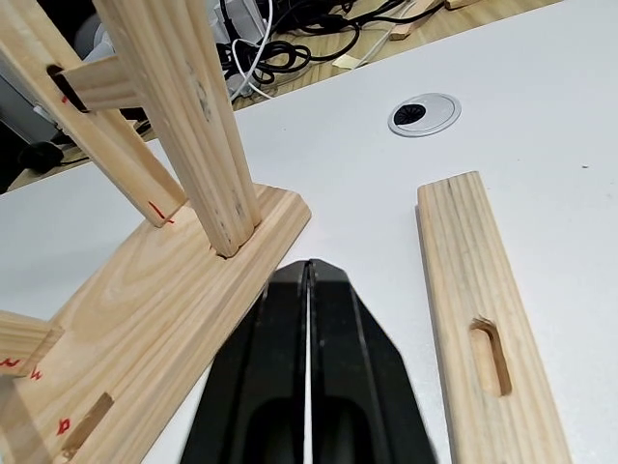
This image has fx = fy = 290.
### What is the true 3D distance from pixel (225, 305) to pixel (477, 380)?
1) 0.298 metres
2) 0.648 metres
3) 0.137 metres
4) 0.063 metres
3)

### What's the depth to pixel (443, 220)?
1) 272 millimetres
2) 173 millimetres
2)

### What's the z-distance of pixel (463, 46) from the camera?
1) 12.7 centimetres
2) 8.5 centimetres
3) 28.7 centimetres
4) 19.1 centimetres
3)

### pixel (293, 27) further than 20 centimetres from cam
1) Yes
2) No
1)

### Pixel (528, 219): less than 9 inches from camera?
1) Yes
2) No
1)

